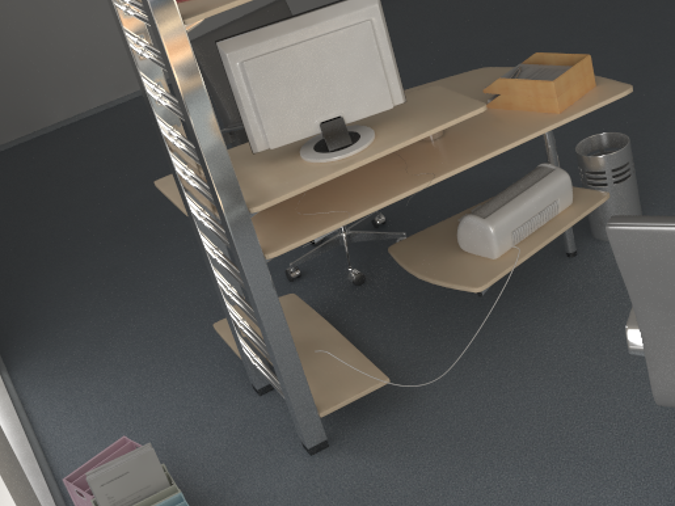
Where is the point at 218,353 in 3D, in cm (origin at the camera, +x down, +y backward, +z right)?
(39, -456, -47)

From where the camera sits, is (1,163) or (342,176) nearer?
(342,176)

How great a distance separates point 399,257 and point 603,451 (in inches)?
45.4

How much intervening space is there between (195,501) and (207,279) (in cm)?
156

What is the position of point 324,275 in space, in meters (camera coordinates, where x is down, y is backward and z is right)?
(0.10, -4.89, -0.05)

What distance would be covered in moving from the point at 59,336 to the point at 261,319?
1.80 meters

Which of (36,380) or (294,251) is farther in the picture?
(294,251)

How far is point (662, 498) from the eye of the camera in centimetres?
318

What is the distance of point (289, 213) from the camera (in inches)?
147

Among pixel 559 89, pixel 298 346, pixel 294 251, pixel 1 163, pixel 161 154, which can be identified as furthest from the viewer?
pixel 1 163

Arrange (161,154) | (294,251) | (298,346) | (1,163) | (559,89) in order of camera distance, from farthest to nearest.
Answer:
1. (1,163)
2. (161,154)
3. (294,251)
4. (298,346)
5. (559,89)

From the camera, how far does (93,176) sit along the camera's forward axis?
673cm

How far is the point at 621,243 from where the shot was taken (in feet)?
8.07

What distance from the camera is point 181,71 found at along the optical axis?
321 cm

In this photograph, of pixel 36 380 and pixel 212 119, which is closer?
pixel 212 119

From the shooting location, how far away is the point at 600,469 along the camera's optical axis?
11.0 ft

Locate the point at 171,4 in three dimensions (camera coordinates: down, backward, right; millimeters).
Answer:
(-663, -3142, -443)

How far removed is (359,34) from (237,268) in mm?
841

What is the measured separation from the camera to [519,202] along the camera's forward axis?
4040 mm

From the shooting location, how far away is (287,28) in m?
3.54

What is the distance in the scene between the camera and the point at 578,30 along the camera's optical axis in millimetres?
6701

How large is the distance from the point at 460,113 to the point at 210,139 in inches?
32.5

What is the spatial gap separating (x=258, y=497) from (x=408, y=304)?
1.12 m
